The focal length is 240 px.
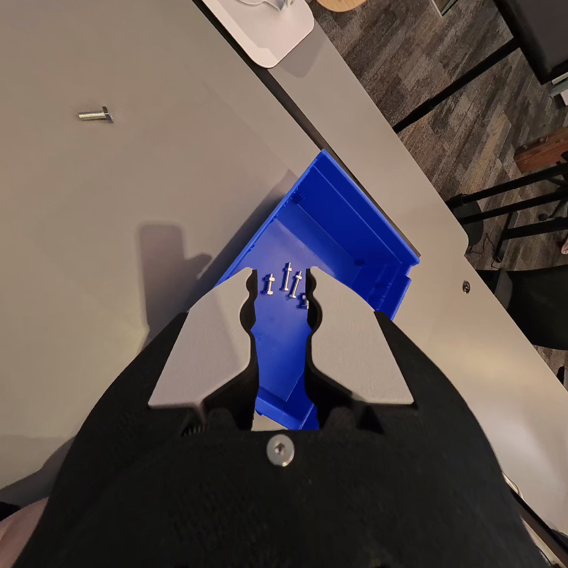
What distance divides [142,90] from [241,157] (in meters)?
0.137

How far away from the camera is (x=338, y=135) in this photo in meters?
0.426

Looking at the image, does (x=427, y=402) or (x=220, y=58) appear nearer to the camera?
(x=427, y=402)

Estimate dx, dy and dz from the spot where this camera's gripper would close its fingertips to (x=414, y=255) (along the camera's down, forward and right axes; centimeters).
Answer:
(-3.6, 20.3, 19.1)

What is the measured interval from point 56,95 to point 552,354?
3619mm

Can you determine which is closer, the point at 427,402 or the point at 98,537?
the point at 98,537

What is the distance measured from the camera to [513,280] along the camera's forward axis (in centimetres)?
92.4

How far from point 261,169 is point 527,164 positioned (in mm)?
3003

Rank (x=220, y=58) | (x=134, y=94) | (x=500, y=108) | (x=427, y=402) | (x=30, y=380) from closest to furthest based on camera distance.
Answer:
(x=427, y=402)
(x=30, y=380)
(x=134, y=94)
(x=220, y=58)
(x=500, y=108)

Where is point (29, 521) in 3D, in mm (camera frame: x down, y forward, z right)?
(212, 213, -227)

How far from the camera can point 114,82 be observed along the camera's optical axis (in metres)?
0.283

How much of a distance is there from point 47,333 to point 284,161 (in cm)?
37.2

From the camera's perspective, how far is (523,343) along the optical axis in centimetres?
74.5

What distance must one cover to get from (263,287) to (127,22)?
0.367 meters

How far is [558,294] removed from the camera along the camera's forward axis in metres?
0.871

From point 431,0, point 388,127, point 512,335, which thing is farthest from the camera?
point 431,0

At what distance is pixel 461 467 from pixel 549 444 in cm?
121.8

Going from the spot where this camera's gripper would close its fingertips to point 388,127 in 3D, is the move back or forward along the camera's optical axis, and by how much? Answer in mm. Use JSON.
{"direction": "forward", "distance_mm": 337}

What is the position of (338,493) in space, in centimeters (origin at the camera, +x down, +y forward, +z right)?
(3.9, 4.4, 1.0)

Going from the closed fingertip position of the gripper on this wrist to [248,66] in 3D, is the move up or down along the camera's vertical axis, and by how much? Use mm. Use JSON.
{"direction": "up", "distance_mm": 319}

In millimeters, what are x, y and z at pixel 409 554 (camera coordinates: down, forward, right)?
(43, 38, 20)

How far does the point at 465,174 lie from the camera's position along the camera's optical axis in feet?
6.054

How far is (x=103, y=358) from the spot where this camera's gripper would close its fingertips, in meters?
0.254

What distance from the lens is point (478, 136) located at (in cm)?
195.4

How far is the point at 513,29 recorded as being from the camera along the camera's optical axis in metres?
0.522

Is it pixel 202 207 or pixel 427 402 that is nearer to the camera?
pixel 427 402

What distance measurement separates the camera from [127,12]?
0.291m
